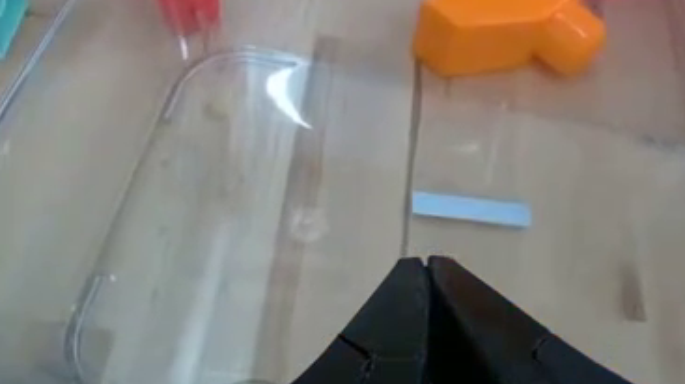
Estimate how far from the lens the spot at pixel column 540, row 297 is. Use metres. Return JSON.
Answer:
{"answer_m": 0.209}
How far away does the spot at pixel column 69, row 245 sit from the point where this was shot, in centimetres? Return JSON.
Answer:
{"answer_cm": 20.7}
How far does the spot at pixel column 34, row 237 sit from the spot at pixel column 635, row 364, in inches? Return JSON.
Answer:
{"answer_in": 8.1}
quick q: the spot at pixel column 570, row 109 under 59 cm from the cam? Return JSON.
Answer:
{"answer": true}
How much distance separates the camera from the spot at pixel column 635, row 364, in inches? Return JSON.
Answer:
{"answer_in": 7.8}
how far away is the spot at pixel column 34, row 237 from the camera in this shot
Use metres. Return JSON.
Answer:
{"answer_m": 0.208}
